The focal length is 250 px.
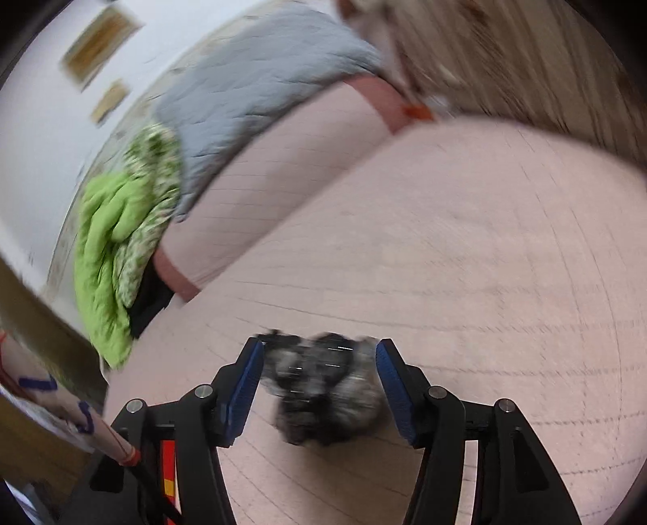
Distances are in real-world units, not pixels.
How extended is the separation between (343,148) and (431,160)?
9.23 inches

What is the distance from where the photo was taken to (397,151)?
16.51 inches

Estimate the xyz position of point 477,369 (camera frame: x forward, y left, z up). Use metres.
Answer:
(0.141, -0.112, -0.065)

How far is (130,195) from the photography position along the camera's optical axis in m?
0.492

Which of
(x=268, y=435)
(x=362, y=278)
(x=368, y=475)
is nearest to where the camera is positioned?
(x=368, y=475)

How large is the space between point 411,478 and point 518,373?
0.331 feet

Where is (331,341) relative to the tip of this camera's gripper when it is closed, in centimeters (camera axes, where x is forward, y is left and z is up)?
(3.4, -0.7, -0.6)

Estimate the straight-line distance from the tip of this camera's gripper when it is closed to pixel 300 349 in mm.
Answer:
42

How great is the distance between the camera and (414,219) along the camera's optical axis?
0.906ft

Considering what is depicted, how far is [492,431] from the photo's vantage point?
54mm

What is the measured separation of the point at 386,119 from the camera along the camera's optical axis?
47.5 centimetres

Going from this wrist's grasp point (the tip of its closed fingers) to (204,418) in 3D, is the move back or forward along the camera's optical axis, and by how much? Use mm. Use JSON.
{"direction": "back", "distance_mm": 66}

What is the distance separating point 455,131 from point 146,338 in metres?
0.933

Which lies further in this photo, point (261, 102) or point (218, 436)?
point (261, 102)

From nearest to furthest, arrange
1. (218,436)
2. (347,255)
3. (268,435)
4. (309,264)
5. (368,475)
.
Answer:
(218,436)
(368,475)
(268,435)
(347,255)
(309,264)

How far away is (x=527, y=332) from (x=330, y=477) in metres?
0.185

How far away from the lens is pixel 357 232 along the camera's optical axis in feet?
1.084

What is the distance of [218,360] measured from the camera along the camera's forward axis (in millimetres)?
337

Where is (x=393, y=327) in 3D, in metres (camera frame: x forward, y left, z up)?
(0.212, -0.066, -0.043)

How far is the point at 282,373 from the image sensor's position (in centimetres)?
16.4

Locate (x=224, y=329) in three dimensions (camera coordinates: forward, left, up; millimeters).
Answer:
(382, 156, -83)

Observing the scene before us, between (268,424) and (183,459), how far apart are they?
0.661 ft

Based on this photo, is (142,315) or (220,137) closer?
(220,137)

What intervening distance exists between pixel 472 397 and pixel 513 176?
10.12 inches

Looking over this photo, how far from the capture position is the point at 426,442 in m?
0.061

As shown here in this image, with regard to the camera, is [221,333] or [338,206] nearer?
[221,333]

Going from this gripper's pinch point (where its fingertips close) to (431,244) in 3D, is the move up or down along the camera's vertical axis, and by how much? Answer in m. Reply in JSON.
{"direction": "up", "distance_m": 0.072}
